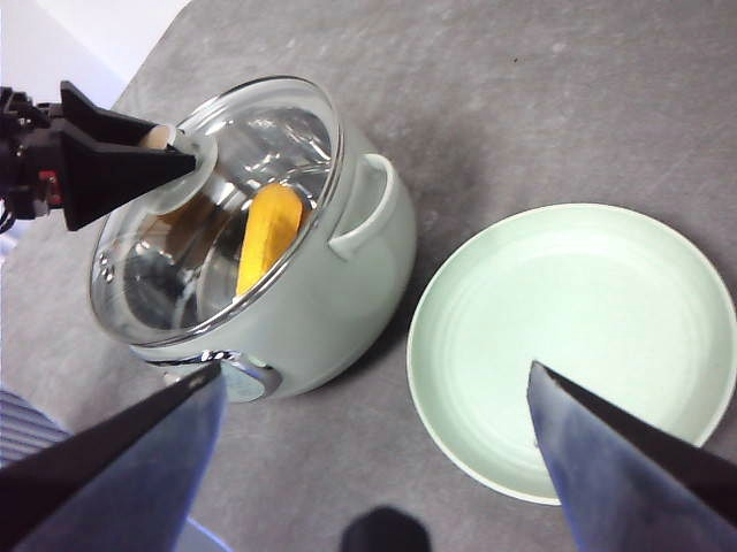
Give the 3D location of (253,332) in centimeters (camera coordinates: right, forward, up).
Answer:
(-8.0, 33.4, -3.8)

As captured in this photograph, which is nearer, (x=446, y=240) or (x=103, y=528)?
(x=103, y=528)

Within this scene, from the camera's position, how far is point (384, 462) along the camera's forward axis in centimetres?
37.4

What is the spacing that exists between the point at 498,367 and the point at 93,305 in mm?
302

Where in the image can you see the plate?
(575, 344)

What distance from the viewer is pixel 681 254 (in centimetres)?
32.0

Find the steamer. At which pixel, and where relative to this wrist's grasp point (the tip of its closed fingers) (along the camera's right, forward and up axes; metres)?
(344,289), offset (-0.022, 0.222, 0.016)

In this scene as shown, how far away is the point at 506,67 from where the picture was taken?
1.663ft

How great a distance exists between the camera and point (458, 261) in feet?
1.302

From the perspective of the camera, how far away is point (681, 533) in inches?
3.02

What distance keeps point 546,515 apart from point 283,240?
0.911 ft

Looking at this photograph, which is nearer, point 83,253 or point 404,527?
point 404,527

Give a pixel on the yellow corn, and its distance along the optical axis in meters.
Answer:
(268, 235), 0.429 meters

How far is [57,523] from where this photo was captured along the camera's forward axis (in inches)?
2.72

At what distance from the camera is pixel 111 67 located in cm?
121.0

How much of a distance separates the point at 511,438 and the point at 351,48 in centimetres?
52.9

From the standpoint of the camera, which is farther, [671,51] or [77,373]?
[77,373]

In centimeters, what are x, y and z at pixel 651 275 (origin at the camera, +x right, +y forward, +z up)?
(17.6, 33.5, -0.1)

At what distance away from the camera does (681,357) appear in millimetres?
308
